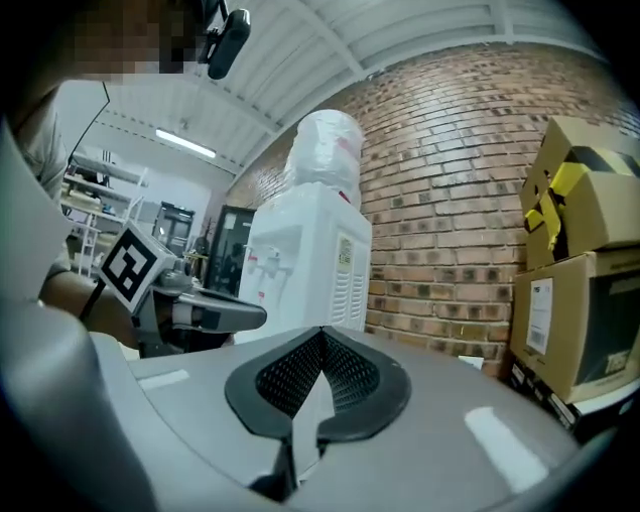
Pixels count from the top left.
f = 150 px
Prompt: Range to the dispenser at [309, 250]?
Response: The depth is 27.2 cm.

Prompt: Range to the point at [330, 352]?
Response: The depth is 9.2 cm.

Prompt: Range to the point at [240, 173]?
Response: The depth is 279.1 cm.

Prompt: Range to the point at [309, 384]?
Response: The depth is 8.2 cm.

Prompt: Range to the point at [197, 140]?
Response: The depth is 206.8 cm.

